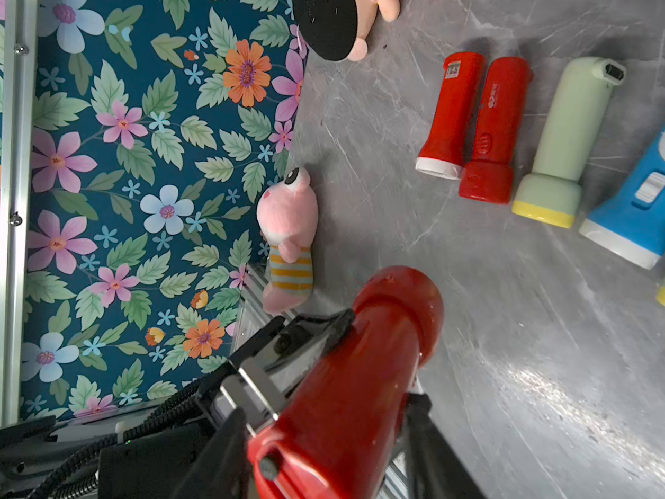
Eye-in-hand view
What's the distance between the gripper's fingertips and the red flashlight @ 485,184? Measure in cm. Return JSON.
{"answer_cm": 27.8}
